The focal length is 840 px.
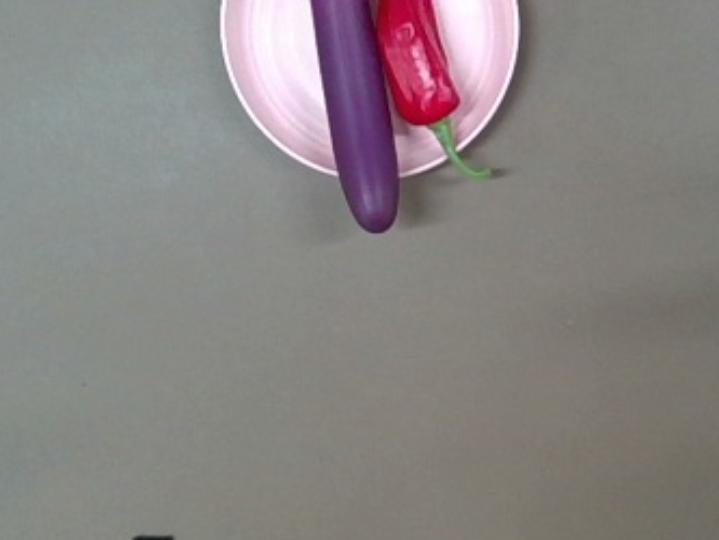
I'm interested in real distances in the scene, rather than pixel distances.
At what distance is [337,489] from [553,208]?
0.878 feet

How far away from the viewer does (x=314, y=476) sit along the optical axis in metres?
0.646

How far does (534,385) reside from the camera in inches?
23.93

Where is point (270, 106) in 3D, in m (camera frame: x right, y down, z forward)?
(-0.059, -0.111, 0.587)

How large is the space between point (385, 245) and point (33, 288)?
26.2cm

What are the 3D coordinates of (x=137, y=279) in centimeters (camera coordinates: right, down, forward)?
(-16.0, 0.7, 63.9)

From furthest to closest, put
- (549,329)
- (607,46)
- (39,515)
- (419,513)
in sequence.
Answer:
1. (39,515)
2. (419,513)
3. (549,329)
4. (607,46)

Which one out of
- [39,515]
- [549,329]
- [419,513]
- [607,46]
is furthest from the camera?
[39,515]

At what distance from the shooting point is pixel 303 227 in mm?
614

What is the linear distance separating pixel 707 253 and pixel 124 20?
441 mm

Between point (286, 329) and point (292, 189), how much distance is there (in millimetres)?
103

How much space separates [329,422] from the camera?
63.6 centimetres

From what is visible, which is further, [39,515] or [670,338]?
[39,515]

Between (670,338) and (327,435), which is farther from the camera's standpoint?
(327,435)

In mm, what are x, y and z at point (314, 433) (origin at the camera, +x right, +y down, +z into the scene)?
(-32, 123, 640)

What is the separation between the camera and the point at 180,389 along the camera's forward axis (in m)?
0.649

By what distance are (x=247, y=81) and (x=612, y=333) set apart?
0.312 meters

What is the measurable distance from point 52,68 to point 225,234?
0.166 metres

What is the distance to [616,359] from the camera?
1.951 ft

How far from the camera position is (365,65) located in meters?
0.527

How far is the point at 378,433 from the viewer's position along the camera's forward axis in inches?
24.89

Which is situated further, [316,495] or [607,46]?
[316,495]

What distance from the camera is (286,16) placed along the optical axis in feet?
1.910
